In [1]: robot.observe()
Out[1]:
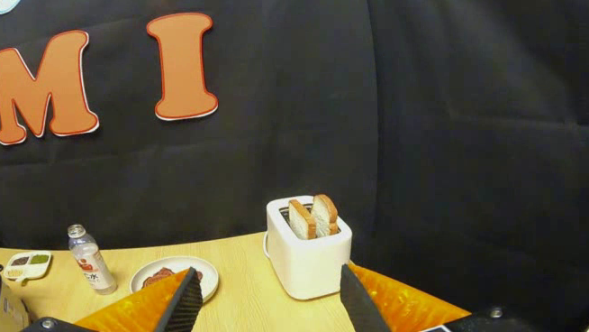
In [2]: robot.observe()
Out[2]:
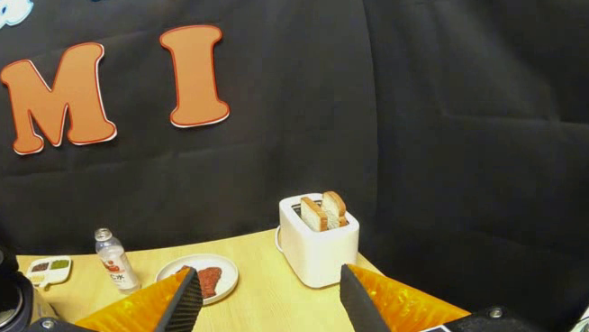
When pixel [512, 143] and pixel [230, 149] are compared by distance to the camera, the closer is pixel [512, 143].
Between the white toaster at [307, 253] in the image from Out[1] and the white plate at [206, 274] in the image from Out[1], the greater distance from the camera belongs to the white plate.
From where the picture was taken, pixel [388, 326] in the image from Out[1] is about 9cm away.
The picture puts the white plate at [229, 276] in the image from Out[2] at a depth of 58cm.
